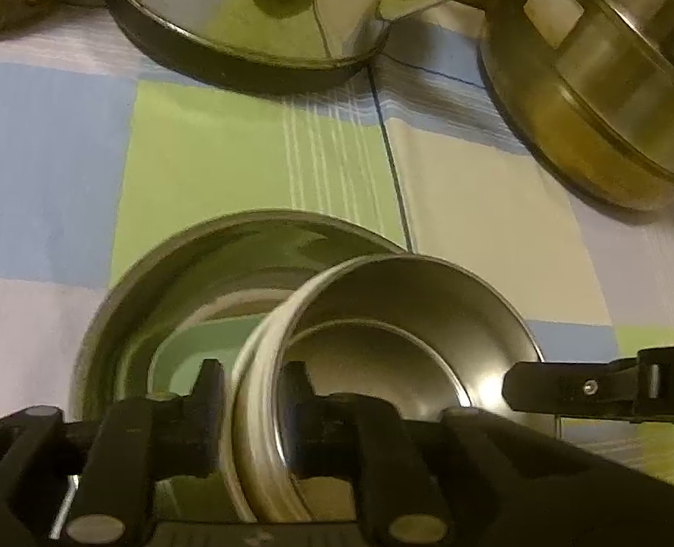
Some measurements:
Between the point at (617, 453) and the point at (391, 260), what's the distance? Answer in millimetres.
256 millimetres

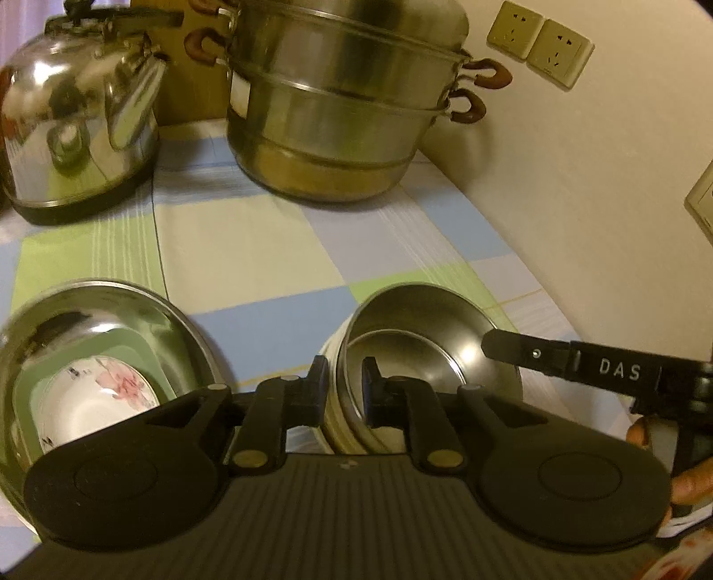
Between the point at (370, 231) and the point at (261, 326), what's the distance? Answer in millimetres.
183 millimetres

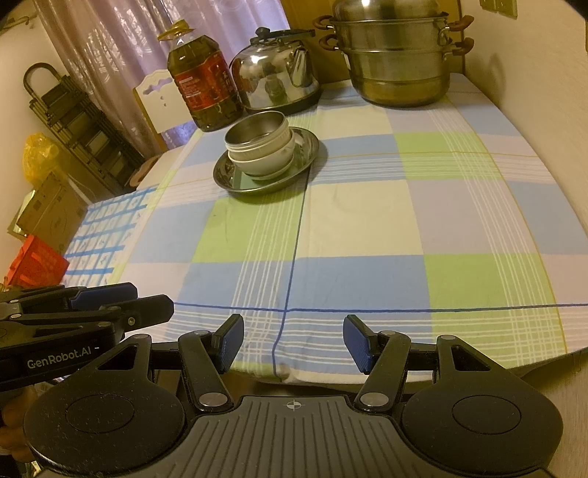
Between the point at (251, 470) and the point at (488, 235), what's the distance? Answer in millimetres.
381 millimetres

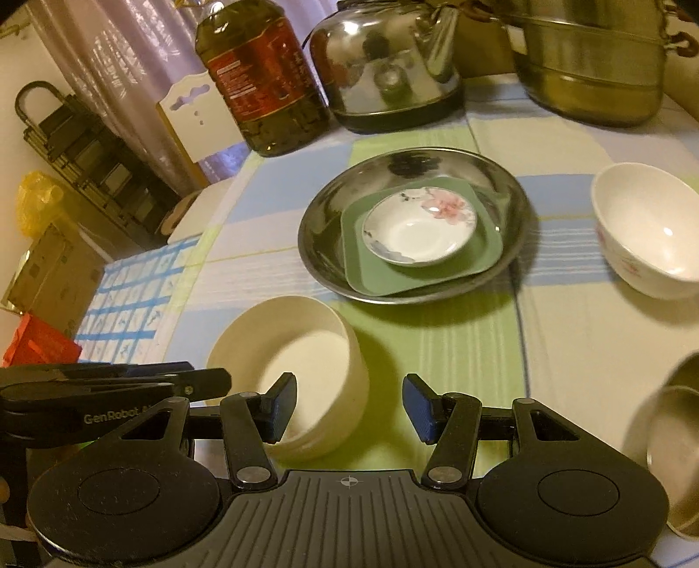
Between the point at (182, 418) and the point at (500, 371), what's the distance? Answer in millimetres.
197 millimetres

